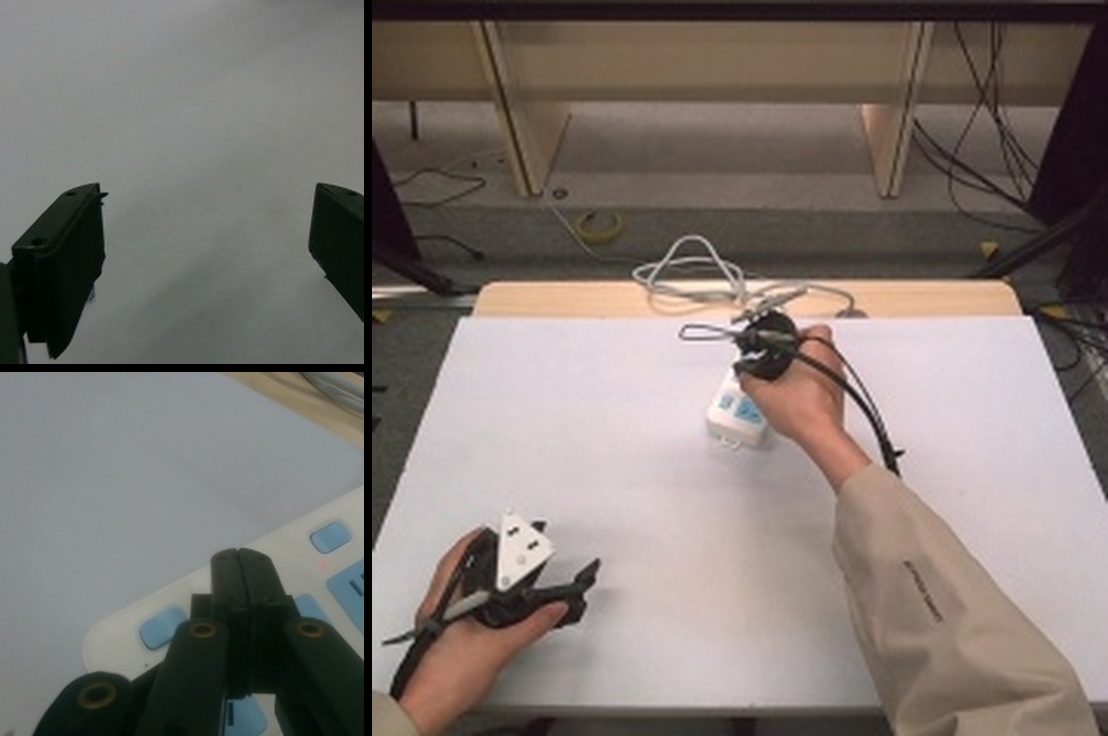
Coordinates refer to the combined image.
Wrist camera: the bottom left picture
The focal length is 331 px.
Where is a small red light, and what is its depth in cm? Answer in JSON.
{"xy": [323, 563], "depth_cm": 14.5}
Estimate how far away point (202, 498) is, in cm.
19.6
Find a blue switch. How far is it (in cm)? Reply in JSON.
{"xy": [329, 536], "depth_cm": 15.1}
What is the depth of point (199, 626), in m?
0.07
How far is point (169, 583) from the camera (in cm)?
17.3
